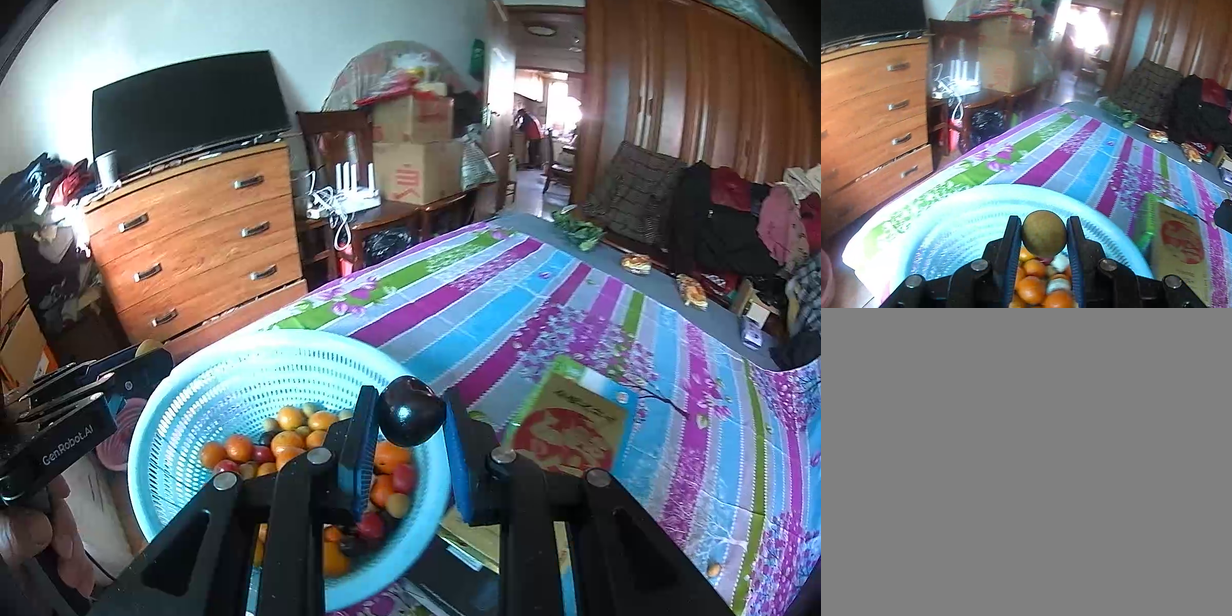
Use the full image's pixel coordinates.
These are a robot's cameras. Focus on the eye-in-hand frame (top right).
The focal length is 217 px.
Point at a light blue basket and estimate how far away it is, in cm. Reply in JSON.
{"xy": [945, 230], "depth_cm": 28.1}
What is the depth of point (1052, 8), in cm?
175.1
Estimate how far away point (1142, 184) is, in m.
0.679
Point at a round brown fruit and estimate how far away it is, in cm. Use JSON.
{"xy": [1044, 238], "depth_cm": 10.8}
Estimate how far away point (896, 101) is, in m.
0.771
